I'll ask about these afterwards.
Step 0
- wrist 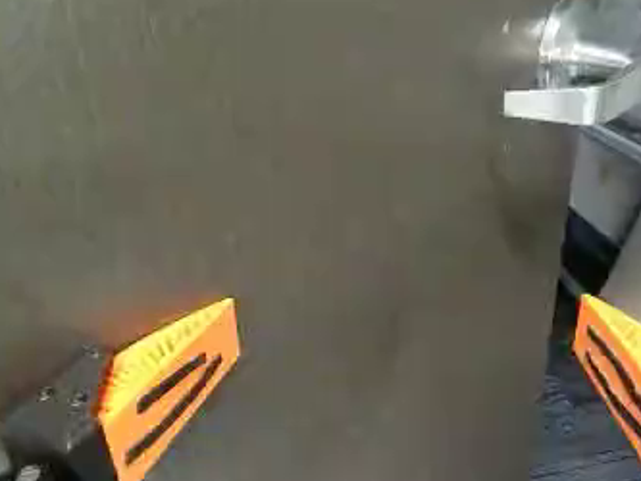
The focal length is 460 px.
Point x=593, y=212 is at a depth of 66.6 inches.
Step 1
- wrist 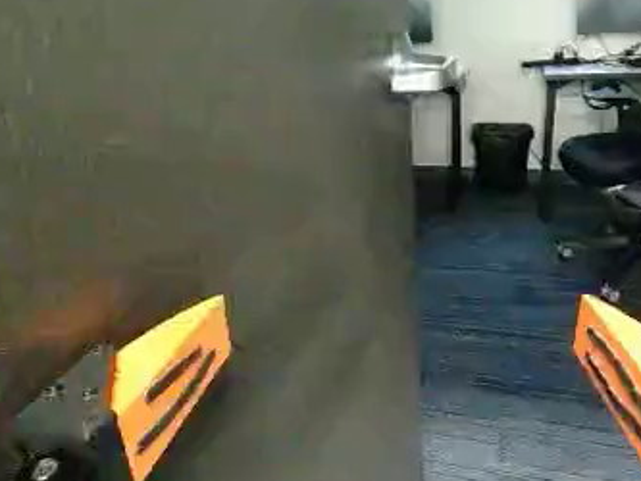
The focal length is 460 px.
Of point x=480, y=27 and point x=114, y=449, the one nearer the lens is point x=114, y=449.
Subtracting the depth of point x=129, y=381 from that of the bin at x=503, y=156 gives 97.7 inches.
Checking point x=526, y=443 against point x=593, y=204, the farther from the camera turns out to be point x=593, y=204.
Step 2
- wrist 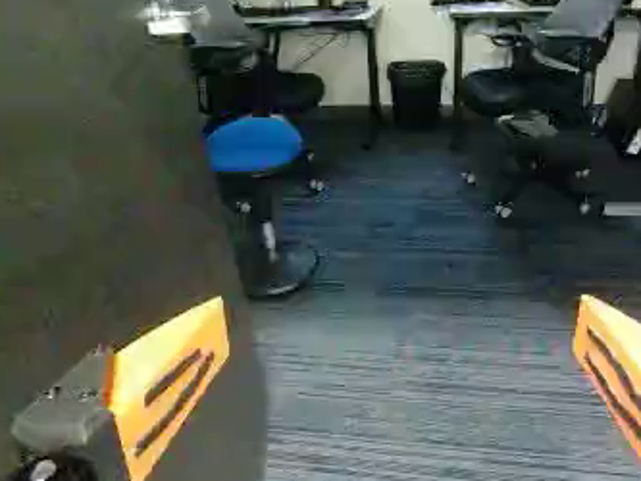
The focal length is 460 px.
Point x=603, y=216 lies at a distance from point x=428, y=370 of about 44.8 inches.
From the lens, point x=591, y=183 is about 81.3 inches away.
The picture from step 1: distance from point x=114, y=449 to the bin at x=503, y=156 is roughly 110.4 inches
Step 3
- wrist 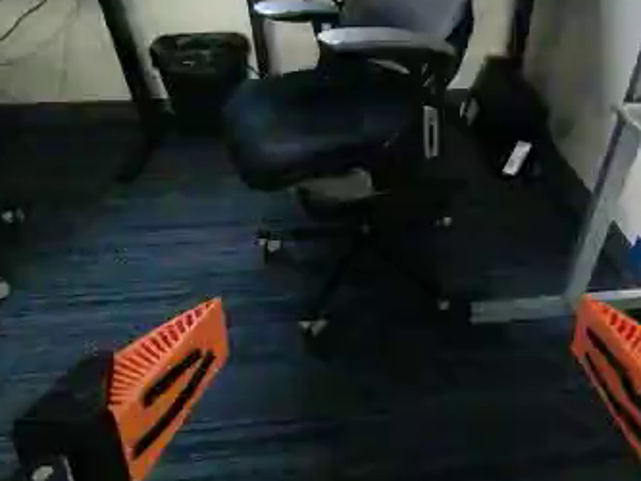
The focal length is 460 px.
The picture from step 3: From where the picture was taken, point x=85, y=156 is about 82.1 inches away.
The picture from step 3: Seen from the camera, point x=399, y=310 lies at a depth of 50.3 inches.
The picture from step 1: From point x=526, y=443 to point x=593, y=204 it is 68.5 inches.
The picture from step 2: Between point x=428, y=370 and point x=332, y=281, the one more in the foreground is point x=428, y=370.
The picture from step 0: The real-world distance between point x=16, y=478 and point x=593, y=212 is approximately 77.2 inches.
